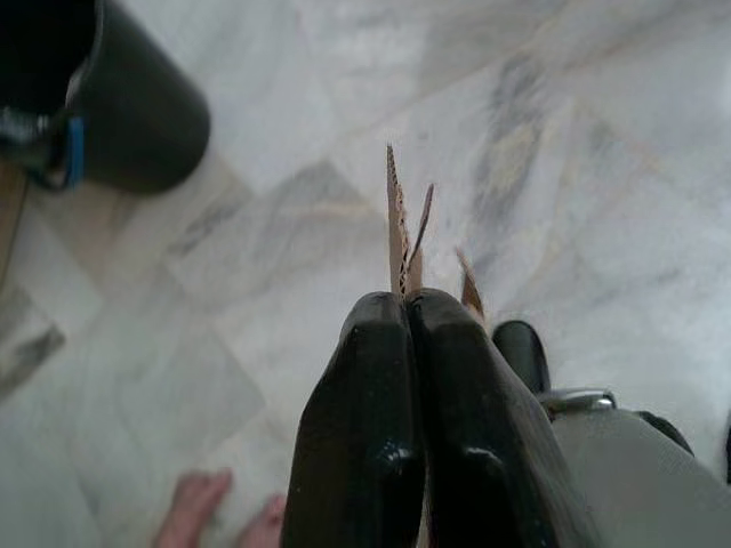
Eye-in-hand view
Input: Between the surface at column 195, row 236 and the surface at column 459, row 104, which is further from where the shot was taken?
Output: the surface at column 195, row 236
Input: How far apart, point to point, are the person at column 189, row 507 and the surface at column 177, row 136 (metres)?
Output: roughly 0.582 m
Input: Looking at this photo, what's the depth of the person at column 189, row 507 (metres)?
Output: roughly 0.697 m
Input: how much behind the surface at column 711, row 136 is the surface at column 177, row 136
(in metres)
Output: roughly 0.151 m
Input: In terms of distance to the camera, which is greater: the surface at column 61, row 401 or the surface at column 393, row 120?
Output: the surface at column 61, row 401
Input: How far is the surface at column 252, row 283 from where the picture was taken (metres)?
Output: roughly 0.751 m
